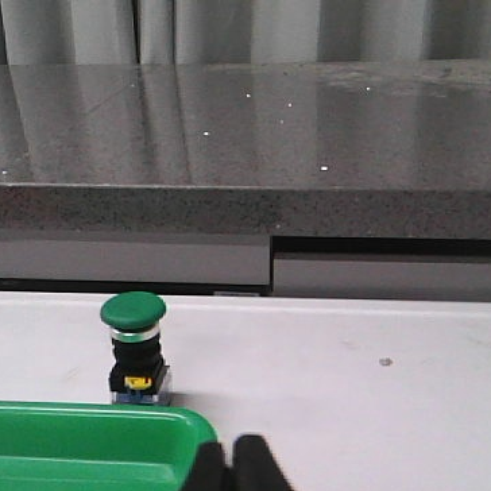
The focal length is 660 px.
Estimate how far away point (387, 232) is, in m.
0.504
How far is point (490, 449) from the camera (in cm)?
38.2
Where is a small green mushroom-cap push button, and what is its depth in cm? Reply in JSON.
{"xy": [131, 310], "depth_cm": 38.2}
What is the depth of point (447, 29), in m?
1.004
